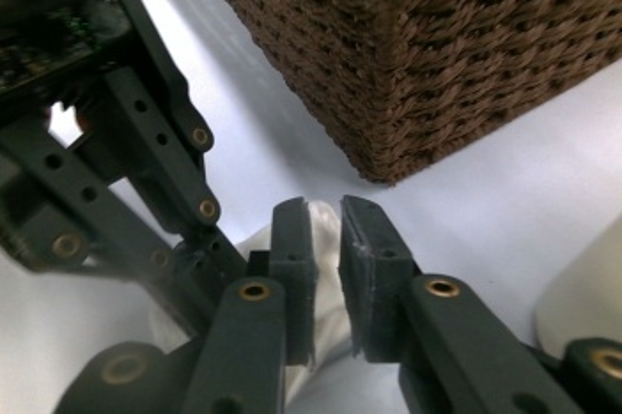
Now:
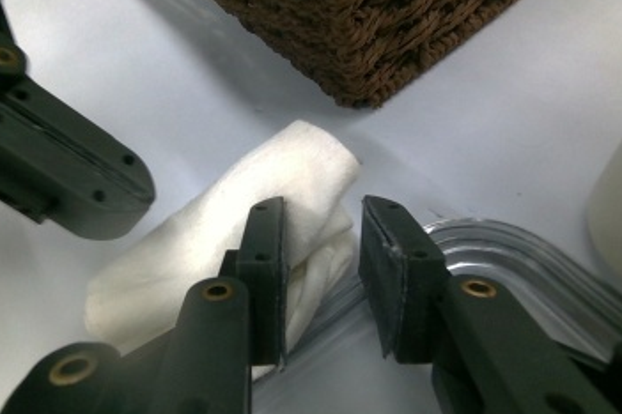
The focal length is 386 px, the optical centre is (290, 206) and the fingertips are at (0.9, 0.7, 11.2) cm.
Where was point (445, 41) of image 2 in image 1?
[454, 143]
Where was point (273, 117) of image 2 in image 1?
[303, 173]
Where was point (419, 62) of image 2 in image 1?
[430, 157]
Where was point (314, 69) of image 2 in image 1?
[346, 144]
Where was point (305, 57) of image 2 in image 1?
[341, 134]
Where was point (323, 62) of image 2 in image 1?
[356, 143]
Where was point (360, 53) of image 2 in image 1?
[390, 149]
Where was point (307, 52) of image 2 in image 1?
[344, 131]
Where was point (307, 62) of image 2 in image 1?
[341, 138]
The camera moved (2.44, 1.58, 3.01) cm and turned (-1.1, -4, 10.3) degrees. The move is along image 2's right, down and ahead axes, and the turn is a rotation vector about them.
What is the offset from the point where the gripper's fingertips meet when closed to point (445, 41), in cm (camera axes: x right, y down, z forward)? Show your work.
Same point in image 1: (454, 143)
Lens distortion: small
Corrected for the turn = (454, 143) rotated by (1.1, 4, -10.3) degrees = (472, 101)
Shift in y = 101 − 41 = 60 px
Pixels from centre = 101 − 206 = -105 px
Depth = (focal length × move down − pixels from centre × move ahead) ÷ shift = (386 × 1.58 − (-105) × 3.01) ÷ 60 = (609.88 − (-316.05)) ÷ 60 = 925.93 ÷ 60 = 15.4 cm
Right of the camera = (x − centre x) × depth ÷ focal length = (445 − 290) × 15.4 ÷ 386 = 6.2 cm
Down from the camera = (y − centre y) × depth ÷ focal length = (41 − 206) × 15.4 ÷ 386 = -6.6 cm
Offset = (right, down, depth) − fingertips = (6.2, -6.6, 15.4) − (0.9, 0.7, 11.2) = (5.3, -7.3, 4.2) cm
Between the fingers? no
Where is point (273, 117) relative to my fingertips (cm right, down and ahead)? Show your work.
Same point in image 1: (303, 173)
Lens distortion: small
Corrected for the turn = (303, 173) rotated by (1.1, 4, -10.3) degrees = (323, 161)
Shift in x = 323 − 273 = 50 px
Pixels from centre = 323 − 290 = 33 px
Depth = (focal length × move right − pixels from centre × move ahead) ÷ shift = (386 × 2.44 − 33 × 3.01) ÷ 50 = (941.84 − 99.33) ÷ 50 = 842.51 ÷ 50 = 16.9 cm
Right of the camera = (x − centre x) × depth ÷ focal length = (273 − 290) × 16.9 ÷ 386 = -0.7 cm
Down from the camera = (y − centre y) × depth ÷ focal length = (117 − 206) × 16.9 ÷ 386 = -3.9 cm
Offset = (right, down, depth) − fingertips = (-0.7, -3.9, 16.9) − (0.9, 0.7, 11.2) = (-1.6, -4.6, 5.7) cm
Between the fingers? no
